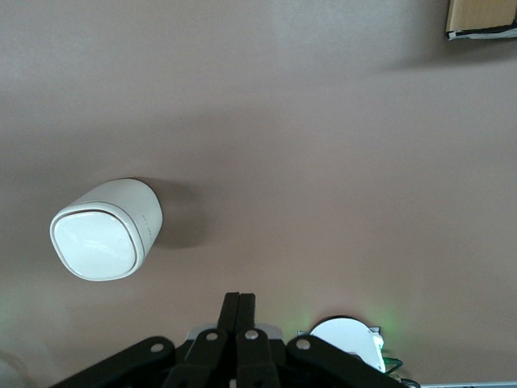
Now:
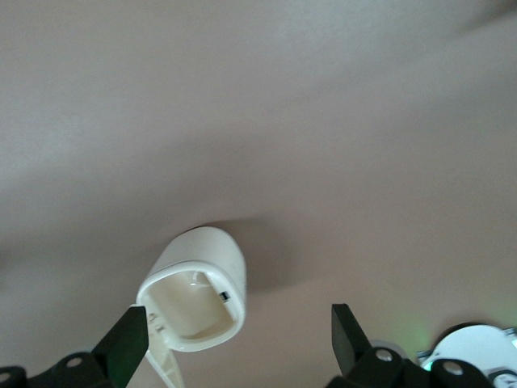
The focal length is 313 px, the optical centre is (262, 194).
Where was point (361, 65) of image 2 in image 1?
[295, 74]
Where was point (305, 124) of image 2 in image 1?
[238, 112]
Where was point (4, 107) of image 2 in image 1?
out of view
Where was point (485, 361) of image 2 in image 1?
[343, 346]
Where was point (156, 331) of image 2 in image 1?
[62, 255]
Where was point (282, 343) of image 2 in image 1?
[184, 298]
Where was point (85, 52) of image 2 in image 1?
out of view
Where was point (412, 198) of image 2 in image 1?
[317, 199]
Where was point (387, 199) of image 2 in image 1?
[296, 194]
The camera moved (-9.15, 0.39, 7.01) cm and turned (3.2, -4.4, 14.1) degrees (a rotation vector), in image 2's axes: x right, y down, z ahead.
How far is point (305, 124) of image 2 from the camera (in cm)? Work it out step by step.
In image 1: (238, 112)
Lens distortion: small
Corrected for the turn = (238, 112) rotated by (-3.2, 4.4, -14.1) degrees = (245, 136)
Parallax in x = 245 - 305 = -60 px
Pixels from centre = 245 - 262 = -17 px
Depth = (focal length * move right - pixels from centre * move ahead) / parallax = (313 * (-9.15) - (-17) * 7.01) / (-60) = (-2863.95 - (-119.17)) / (-60) = -2744.78 / (-60) = 45.7 cm
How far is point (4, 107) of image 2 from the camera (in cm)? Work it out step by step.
In image 1: out of view, so can't triangulate
Depth ~ 44.5 cm
